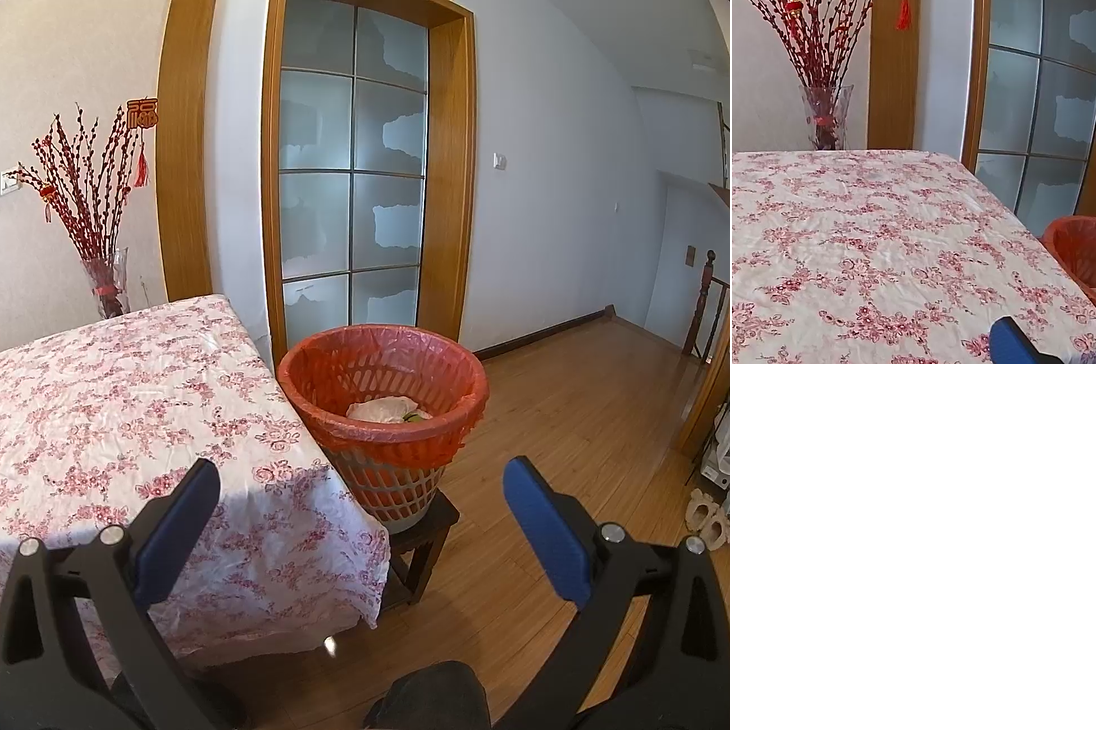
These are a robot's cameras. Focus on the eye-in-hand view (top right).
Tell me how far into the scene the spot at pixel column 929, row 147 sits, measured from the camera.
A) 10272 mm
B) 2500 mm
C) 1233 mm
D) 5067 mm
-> C
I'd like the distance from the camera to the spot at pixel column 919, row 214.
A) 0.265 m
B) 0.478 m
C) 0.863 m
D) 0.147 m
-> B
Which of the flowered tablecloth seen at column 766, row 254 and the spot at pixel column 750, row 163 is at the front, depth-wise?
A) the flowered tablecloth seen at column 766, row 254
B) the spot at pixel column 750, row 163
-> A
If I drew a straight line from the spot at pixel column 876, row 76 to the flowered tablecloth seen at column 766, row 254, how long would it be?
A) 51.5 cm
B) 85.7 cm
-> B
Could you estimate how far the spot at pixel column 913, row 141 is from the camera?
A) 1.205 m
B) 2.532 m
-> A
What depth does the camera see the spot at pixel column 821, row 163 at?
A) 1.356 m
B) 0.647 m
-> B
